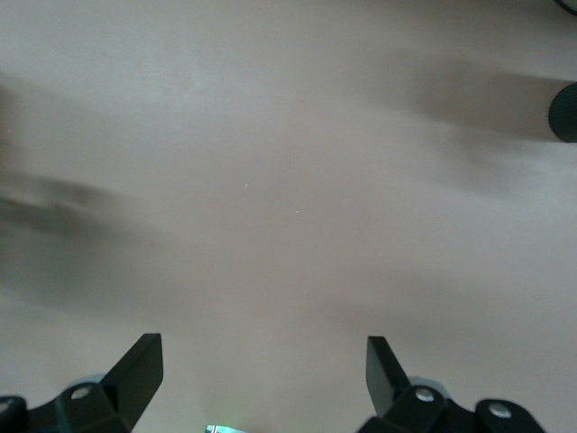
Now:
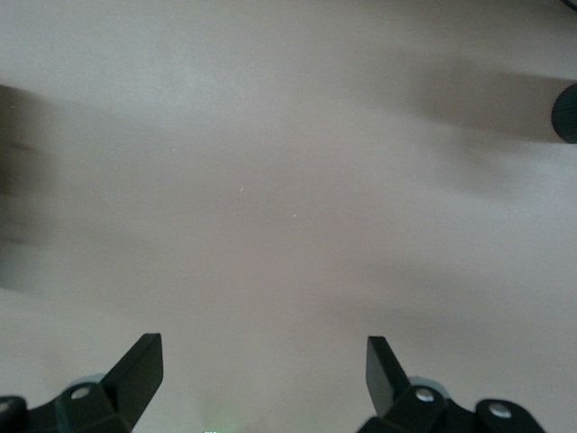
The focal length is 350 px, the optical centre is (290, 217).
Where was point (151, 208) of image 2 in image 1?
[156, 204]
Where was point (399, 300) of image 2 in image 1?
[400, 296]
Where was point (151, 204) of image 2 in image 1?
[156, 200]
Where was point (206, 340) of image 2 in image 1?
[209, 335]
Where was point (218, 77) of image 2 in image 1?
[224, 76]
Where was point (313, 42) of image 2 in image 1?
[317, 43]
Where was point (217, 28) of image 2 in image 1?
[224, 28]
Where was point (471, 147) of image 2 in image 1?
[471, 146]
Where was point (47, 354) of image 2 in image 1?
[52, 348]
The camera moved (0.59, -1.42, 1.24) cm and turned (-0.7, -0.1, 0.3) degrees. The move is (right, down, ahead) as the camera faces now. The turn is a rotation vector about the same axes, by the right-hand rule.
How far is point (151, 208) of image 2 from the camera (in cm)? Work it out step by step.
Match in image 1: (156, 204)
Lens distortion: small
Without the rotation = (156, 204) rotated by (0.7, 0.1, -0.3) degrees = (157, 200)
Parallax in y = 200 - 208 = -8 px, too small to triangulate
Depth ≈ 60.6 cm
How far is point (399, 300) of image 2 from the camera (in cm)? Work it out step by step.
Match in image 1: (400, 296)
Lens distortion: small
Without the rotation = (400, 296) rotated by (0.7, 0.1, -0.3) degrees = (401, 291)
Parallax in y = 291 - 300 = -9 px, too small to triangulate
Depth ≈ 61.3 cm
